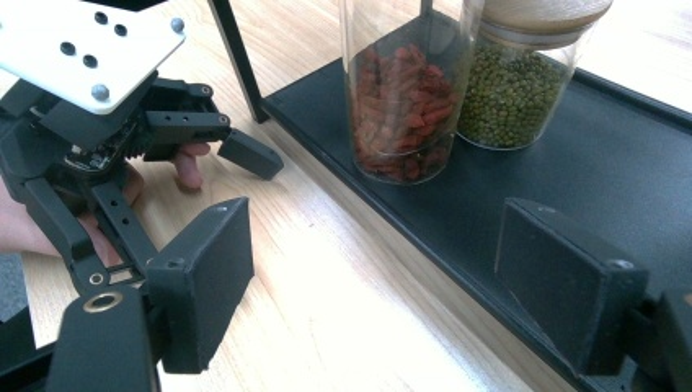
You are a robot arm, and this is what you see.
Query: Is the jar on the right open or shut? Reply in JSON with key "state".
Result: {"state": "shut"}
Query: Looking at this photo, is the point at (568, 183) or the red-filled jar at (400, 98) farther from where the picture was taken?
Result: the point at (568, 183)
Query: Determine whether the point at (457, 165) is located at a distance greater than 9 centimetres from the camera.
Result: yes
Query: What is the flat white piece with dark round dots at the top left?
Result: It is a white plate mounted on top of a black mechanical gripper.
Query: If I'm looking through this camera, how far away is the green-bean jar at (518, 80)?
Result: approximately 19.4 centimetres
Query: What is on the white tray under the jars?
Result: The tray under the jars is black, not white, and it holds glass jars of dried food.
Query: For this photo, is the point at (250, 164) or the point at (88, 106) closer to the camera?
Result: the point at (88, 106)
